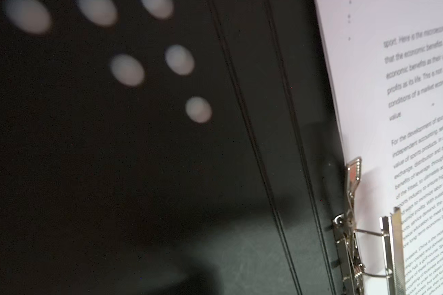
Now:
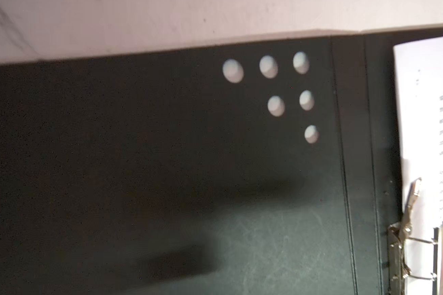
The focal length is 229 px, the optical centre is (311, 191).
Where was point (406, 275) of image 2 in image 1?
[359, 273]
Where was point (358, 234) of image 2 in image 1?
[293, 230]
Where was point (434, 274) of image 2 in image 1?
[389, 270]
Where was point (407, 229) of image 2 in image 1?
[352, 222]
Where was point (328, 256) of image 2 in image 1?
[252, 264]
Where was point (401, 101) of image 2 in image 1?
[329, 51]
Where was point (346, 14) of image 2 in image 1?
out of view
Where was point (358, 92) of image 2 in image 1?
[262, 38]
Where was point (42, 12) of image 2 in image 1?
out of view
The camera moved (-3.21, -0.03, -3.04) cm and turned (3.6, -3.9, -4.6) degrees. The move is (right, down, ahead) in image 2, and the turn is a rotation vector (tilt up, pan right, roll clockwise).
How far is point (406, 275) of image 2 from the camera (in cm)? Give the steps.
In image 1: (359, 273)
Lens distortion: small, but non-square pixels can throw off triangulation
Estimated depth: about 15.6 cm
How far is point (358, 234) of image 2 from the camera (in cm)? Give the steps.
In image 1: (293, 230)
Lens distortion: small
Corrected for the turn = (293, 230) rotated by (-3.6, 3.9, 4.6) degrees = (305, 244)
Disparity in x = 305 - 358 = -53 px
Pixels from centre = 305 - 311 = -6 px
Depth = (focal length * move right - pixels from centre * move ahead) / disparity = (229 * (-3.21) - (-6) * (-3.04)) / (-53) = (-735.09 - 18.24) / (-53) = -753.33 / (-53) = 14.2 cm
